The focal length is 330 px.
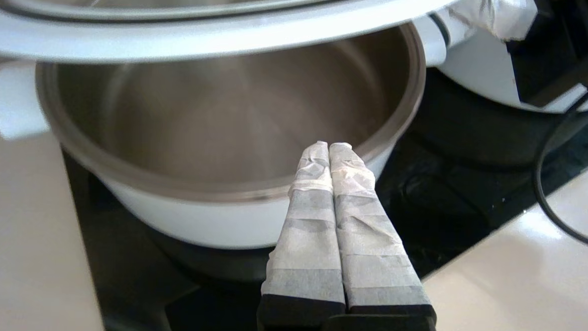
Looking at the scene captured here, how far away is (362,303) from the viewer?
0.237 ft

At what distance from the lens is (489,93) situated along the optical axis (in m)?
0.408

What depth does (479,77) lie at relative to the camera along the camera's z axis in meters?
0.403

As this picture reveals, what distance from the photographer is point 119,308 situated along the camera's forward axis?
0.271 metres

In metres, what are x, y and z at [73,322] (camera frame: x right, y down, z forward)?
(-0.179, 0.127, 0.263)

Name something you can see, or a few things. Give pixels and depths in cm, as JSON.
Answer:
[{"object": "lid", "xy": [220, 33], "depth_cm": 13.8}]

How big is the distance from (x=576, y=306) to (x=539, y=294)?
3.3 cm

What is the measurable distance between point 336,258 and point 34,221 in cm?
33.9

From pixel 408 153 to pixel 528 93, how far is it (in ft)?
0.544

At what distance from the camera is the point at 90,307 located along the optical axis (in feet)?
0.886

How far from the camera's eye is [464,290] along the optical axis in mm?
295

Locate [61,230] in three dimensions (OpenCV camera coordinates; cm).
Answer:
(-21.6, 6.0, 30.5)

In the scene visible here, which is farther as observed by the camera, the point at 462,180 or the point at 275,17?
the point at 462,180

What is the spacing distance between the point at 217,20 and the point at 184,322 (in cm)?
23.7

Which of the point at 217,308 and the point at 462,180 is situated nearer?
the point at 217,308

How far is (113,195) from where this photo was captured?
32.6 centimetres

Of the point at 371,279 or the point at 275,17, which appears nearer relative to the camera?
the point at 371,279

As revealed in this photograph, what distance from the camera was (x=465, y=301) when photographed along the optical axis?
0.947ft
